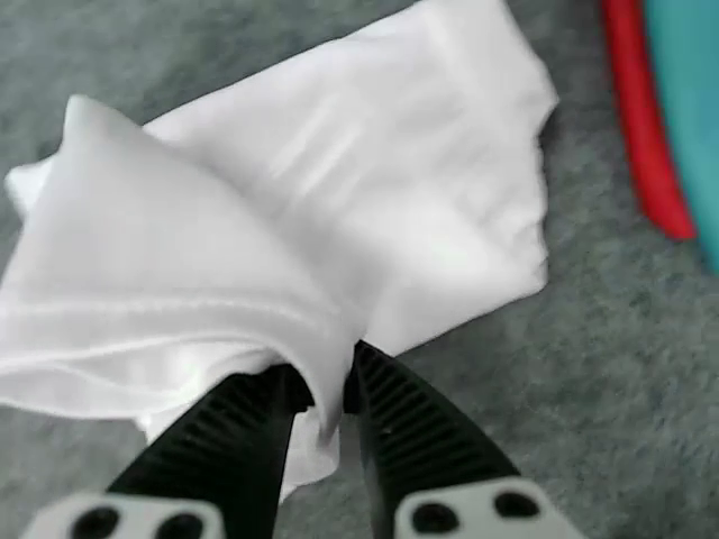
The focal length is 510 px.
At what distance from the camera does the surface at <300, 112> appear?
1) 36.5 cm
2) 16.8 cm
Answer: 2
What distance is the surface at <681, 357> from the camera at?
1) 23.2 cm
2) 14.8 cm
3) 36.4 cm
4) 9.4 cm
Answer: 1
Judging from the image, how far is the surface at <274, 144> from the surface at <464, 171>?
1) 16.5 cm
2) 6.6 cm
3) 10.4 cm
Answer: 2
